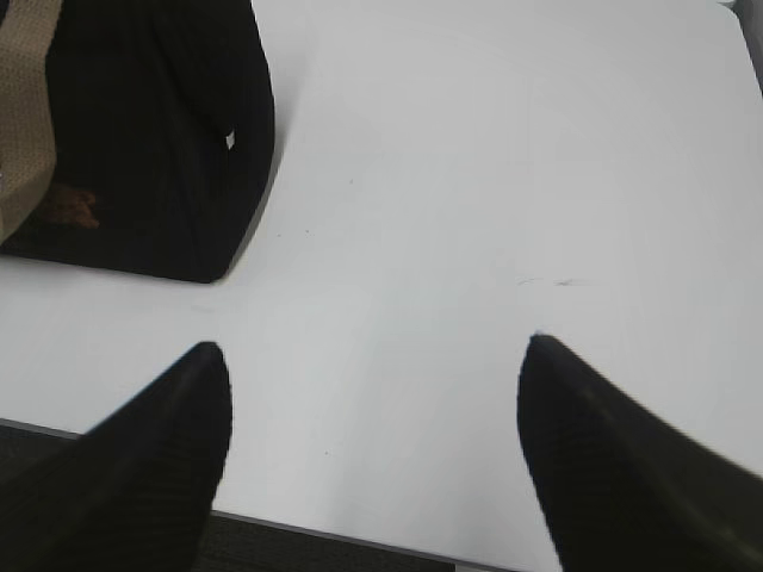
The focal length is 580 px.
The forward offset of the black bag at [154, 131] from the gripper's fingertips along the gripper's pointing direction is 20.1 cm.
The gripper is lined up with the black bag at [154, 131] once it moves 10.9 cm to the left and 1.1 cm up.
